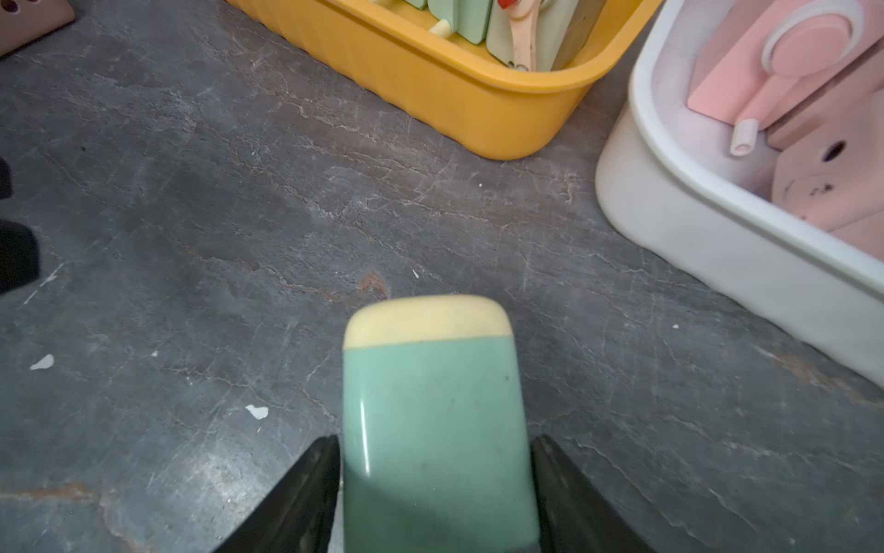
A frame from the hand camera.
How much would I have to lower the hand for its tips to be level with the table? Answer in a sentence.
I'd estimate 6.3 cm.
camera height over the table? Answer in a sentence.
It's 17.0 cm up.
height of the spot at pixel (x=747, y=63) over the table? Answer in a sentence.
Its height is 4.3 cm.
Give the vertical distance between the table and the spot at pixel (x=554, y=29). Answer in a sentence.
Its height is 4.6 cm.
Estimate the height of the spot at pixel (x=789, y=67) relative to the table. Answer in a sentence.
It's 5.2 cm up.
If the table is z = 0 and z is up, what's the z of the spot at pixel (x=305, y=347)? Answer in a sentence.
Its height is 0.0 cm.
